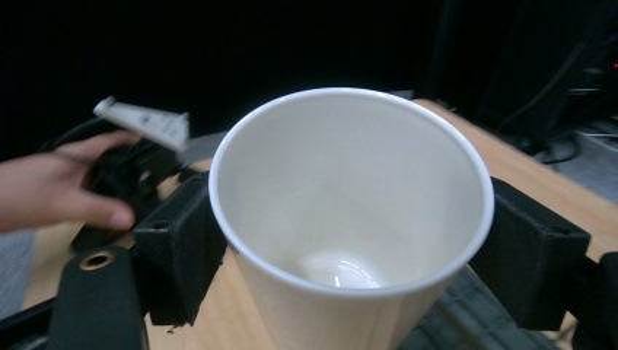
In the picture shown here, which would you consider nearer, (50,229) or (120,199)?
(120,199)

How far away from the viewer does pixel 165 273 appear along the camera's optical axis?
0.220ft

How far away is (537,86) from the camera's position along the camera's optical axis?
43.66 inches

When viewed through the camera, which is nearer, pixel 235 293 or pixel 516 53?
pixel 235 293

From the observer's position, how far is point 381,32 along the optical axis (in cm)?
103.2

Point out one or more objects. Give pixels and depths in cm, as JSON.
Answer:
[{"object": "cup", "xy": [350, 219], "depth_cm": 14.1}]

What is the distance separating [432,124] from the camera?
0.301 ft

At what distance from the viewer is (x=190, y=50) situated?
2.470ft

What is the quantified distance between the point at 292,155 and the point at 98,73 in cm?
76.1

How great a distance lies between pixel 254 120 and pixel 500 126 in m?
1.404

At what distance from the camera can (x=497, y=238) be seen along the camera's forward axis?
7.8 centimetres

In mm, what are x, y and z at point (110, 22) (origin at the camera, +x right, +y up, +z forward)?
(-407, 312, 644)

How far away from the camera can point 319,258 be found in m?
0.153

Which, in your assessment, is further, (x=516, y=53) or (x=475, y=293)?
(x=516, y=53)

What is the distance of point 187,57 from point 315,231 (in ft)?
2.455

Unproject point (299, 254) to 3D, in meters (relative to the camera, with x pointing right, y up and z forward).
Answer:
(-0.004, -0.037, 0.147)

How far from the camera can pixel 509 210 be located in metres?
0.074
